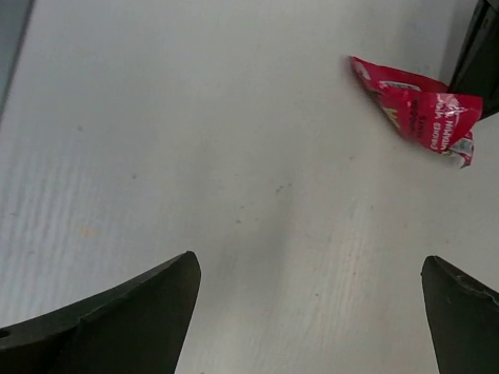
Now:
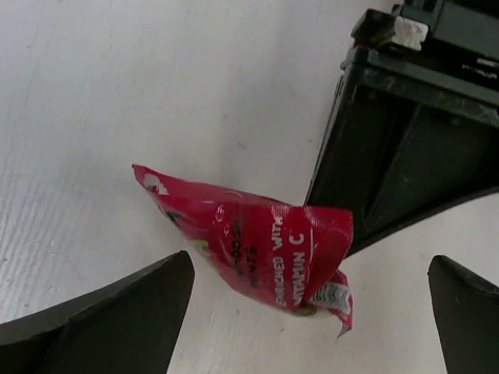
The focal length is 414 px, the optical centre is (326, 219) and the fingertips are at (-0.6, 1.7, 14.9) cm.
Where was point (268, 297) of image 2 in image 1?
[427, 144]
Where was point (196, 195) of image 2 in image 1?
[389, 79]
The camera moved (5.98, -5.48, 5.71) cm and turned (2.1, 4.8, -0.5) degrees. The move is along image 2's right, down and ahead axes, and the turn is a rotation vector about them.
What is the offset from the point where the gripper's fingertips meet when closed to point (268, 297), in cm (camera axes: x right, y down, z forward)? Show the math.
Same point in image 1: (427, 144)
Lens distortion: small
Without the rotation = (427, 144) rotated by (-2.1, -4.8, 0.5) degrees = (391, 161)
Disparity in y = 161 − 297 = -136 px
Pixels from centre = 161 − 219 = -58 px
Depth = (focal length × move down − pixels from centre × move ahead) / disparity = (414 × (-5.48) − (-58) × 5.71) / (-136) = (-2268.72 − (-331.18)) / (-136) = -1937.54 / (-136) = 14.2 cm
Right of the camera = (x − centre x) × depth / focal length = (268 − 326) × 14.2 / 414 = -2.0 cm
Down from the camera = (y − centre y) × depth / focal length = (297 − 219) × 14.2 / 414 = 2.7 cm
From the fingertips = (right, down, depth) − fingertips = (-2.0, 2.7, 14.2) − (-0.6, 1.7, 14.9) = (-1.4, 1.0, -0.7) cm
Would closing now pinch that exact spot? yes
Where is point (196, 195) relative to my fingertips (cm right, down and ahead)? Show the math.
Same point in image 1: (389, 79)
Lens distortion: small
Without the rotation = (389, 79) rotated by (-2.1, -4.8, 0.5) degrees = (354, 97)
Disparity in x = 354 − 196 = 158 px
Pixels from centre = 354 − 326 = 28 px
Depth = (focal length × move right − pixels from centre × move ahead) / disparity = (414 × 5.98 − 28 × 5.71) / 158 = (2475.72 − 159.88) / 158 = 2315.84 / 158 = 14.7 cm
Right of the camera = (x − centre x) × depth / focal length = (196 − 326) × 14.7 / 414 = -4.6 cm
Down from the camera = (y − centre y) × depth / focal length = (195 − 219) × 14.7 / 414 = -0.9 cm
From the fingertips = (right, down, depth) − fingertips = (-4.6, -0.9, 14.7) − (-0.6, 1.7, 14.9) = (-4.0, -2.6, -0.2) cm
Would closing now pinch that exact spot? no
